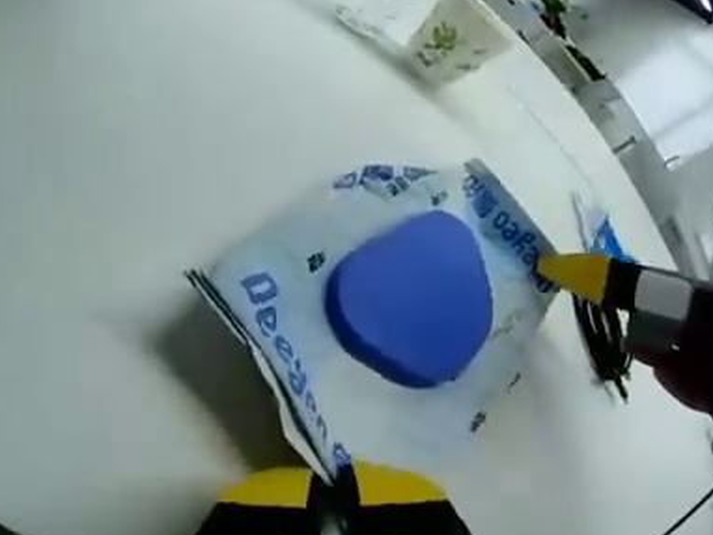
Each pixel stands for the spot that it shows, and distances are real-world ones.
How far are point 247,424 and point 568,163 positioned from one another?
0.562m

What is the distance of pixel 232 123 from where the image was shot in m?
0.169

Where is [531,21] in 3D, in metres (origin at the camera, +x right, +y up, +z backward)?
(1.486, 2.082, -2.619)

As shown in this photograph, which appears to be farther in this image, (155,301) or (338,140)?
(338,140)

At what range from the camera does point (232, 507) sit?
0.075 m

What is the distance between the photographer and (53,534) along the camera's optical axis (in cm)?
6.9

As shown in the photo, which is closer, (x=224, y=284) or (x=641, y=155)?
(x=224, y=284)

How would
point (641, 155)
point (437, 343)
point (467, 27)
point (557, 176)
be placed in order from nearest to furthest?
point (437, 343), point (467, 27), point (557, 176), point (641, 155)

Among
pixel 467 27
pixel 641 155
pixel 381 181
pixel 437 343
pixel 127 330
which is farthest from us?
pixel 641 155

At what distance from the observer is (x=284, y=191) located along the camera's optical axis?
171 millimetres

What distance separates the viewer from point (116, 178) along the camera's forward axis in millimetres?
127

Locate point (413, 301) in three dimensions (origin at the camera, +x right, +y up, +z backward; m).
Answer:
(0.025, -0.015, -0.171)

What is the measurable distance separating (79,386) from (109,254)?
0.151ft

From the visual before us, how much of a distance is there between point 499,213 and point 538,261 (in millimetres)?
40

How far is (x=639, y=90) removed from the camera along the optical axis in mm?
3155

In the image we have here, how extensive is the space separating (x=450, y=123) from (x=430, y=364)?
21.7 cm

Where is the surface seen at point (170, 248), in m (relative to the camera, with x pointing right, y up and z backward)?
(-0.066, 0.007, -0.130)

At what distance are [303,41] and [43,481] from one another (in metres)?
0.273

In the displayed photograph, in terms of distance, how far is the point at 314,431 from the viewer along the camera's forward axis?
4.73 inches

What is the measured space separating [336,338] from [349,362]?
11 millimetres

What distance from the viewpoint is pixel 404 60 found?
30.8 centimetres

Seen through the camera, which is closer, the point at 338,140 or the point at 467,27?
the point at 338,140

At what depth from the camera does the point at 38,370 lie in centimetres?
8.7
